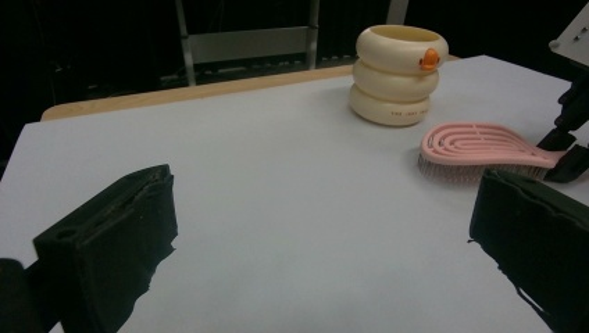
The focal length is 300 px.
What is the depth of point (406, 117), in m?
0.36
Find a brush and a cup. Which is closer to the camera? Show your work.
Brush: at (464, 147), depth ≈ 27.9 cm
Cup: at (402, 52), depth ≈ 31.5 cm
Comparison: 27.9 < 31.5
Closer: brush
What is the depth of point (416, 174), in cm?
29.5
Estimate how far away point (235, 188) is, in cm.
26.8
